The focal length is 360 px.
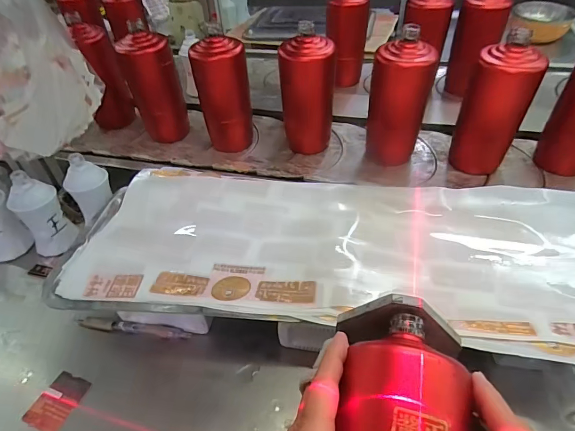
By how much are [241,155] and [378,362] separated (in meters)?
0.452

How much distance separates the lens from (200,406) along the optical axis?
0.349m

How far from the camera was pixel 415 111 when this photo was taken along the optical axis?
526 mm

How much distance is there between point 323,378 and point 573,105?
0.503 meters

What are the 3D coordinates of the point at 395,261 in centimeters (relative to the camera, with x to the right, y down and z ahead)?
(11.6, 5.0, 39.2)

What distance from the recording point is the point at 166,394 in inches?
14.03

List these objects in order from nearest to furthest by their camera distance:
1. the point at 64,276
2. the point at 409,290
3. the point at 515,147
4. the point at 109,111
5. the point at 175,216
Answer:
the point at 409,290 < the point at 64,276 < the point at 175,216 < the point at 515,147 < the point at 109,111

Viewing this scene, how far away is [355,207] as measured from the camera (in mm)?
455

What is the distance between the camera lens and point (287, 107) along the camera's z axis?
57.6cm

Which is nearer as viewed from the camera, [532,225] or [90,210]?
[532,225]

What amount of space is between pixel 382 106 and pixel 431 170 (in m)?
0.133

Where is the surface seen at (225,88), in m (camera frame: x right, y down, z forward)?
(-0.096, -0.195, 0.560)

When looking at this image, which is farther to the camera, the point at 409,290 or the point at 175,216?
the point at 175,216

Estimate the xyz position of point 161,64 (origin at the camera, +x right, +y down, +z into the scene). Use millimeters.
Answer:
(-205, -246, 593)

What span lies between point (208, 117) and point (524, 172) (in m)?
0.500

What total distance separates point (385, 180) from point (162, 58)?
40.7 centimetres

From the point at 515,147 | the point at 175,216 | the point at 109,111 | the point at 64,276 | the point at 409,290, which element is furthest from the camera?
the point at 109,111

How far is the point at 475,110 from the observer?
1.668 ft

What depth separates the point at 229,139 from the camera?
616mm

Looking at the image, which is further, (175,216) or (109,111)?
(109,111)

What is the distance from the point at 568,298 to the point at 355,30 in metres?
0.598

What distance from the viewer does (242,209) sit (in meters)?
0.470

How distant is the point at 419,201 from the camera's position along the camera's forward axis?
1.541 feet
